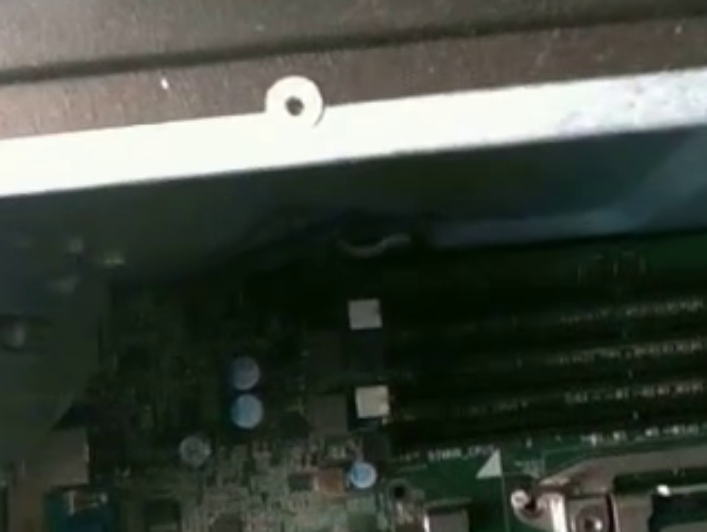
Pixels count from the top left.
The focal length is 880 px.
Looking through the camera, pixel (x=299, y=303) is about 8.9 inches away.
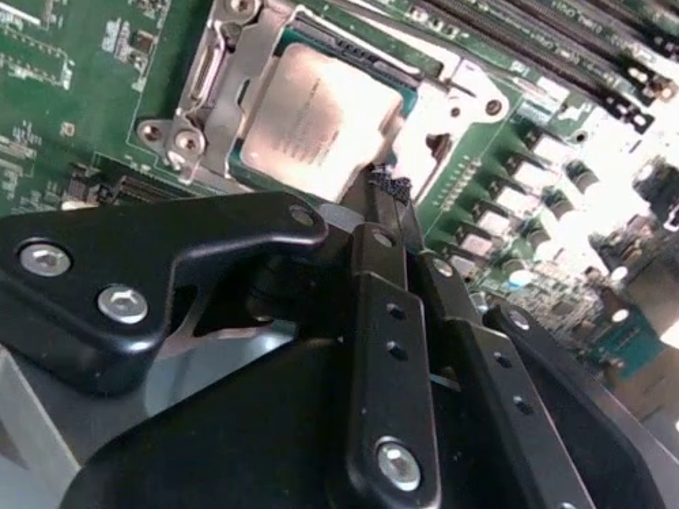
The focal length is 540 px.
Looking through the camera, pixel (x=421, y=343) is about 3.5 inches away.
